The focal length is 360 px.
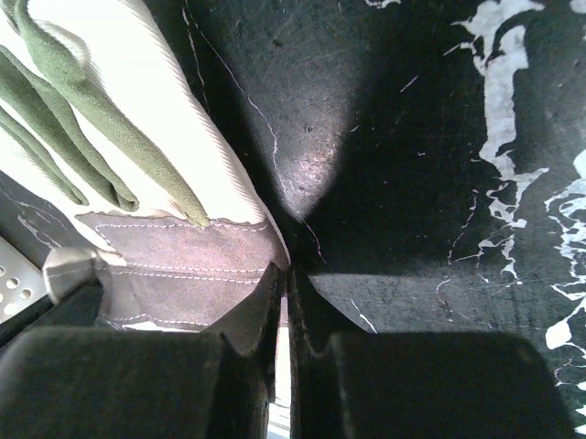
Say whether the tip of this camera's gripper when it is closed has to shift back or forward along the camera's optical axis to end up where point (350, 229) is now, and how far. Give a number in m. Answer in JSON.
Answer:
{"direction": "back", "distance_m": 0.029}

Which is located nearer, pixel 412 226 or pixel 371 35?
pixel 371 35

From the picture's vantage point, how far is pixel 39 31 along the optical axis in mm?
94

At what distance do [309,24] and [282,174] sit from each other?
0.046 meters

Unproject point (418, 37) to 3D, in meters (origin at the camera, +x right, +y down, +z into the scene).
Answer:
(0.026, -0.038, 0.073)

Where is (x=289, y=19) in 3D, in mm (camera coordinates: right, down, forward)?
(-1, -46, 81)

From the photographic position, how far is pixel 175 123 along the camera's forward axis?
10.0 centimetres

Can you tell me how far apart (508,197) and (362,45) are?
0.051 m

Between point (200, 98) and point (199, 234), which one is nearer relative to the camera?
point (200, 98)

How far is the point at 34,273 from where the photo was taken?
31.0 cm

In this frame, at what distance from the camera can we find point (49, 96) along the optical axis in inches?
4.82

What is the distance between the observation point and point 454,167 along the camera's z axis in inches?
3.52

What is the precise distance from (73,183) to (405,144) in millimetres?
142

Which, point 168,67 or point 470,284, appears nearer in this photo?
point 168,67

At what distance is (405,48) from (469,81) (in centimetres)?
1.5

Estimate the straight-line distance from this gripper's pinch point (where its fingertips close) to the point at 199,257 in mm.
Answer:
41

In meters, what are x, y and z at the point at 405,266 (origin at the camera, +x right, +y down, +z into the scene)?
(0.038, 0.015, 0.122)

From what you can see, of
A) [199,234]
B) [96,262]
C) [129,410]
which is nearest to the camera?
[129,410]

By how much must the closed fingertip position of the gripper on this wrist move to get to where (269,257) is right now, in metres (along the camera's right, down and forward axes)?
(-0.007, -0.006, -0.010)

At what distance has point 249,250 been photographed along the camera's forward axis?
14.1cm

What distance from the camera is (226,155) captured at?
107 mm

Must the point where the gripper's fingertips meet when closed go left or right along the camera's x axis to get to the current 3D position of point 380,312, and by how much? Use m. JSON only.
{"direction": "right", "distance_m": 0.038}

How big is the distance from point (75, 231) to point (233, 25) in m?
0.189

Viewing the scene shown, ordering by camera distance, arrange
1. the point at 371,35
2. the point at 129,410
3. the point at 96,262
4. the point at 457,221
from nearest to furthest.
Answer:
the point at 129,410 → the point at 371,35 → the point at 457,221 → the point at 96,262

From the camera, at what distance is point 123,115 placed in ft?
0.347

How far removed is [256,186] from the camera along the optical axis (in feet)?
0.407

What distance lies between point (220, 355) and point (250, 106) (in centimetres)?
8.3
